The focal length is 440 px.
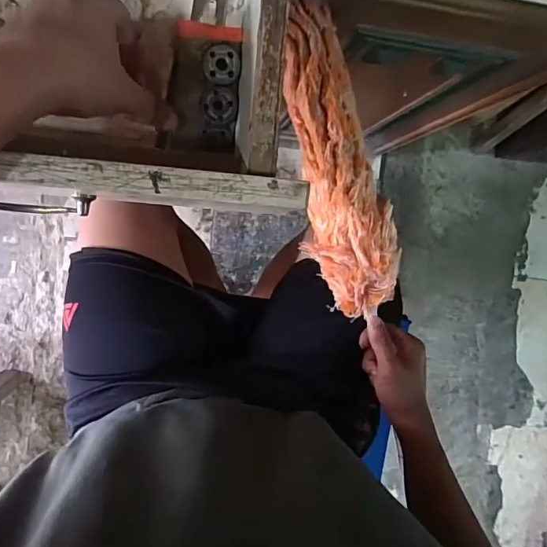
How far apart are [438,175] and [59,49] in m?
1.129

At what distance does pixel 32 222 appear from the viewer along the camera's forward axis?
1.032 metres

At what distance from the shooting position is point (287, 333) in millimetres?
610

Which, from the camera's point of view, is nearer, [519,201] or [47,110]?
[47,110]

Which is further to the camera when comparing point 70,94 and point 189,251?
point 189,251

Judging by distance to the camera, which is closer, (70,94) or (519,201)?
(70,94)

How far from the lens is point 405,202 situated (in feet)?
3.963

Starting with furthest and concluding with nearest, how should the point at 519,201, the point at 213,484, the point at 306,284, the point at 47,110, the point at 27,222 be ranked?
the point at 519,201, the point at 27,222, the point at 306,284, the point at 213,484, the point at 47,110

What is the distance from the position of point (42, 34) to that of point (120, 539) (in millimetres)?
274

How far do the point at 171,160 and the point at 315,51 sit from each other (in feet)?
0.684

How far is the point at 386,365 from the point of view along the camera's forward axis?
503 mm

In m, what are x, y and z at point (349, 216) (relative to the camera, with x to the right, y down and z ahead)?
(0.076, -0.059, 0.468)

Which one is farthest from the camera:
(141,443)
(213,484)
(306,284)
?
(306,284)

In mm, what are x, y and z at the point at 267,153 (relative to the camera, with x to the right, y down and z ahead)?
(-5, -79, 290)

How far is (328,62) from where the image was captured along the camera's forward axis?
0.445 m

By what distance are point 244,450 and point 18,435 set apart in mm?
1001

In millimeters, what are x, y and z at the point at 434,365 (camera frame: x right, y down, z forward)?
(439, 254, 1265)

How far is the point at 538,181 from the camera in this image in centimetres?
125.7

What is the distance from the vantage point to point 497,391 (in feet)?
4.268

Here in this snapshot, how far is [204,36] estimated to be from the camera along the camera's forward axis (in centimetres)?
34.1

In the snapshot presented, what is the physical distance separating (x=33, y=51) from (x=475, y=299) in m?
1.227

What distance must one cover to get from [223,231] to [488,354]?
0.812 m

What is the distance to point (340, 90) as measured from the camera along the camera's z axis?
0.458 metres
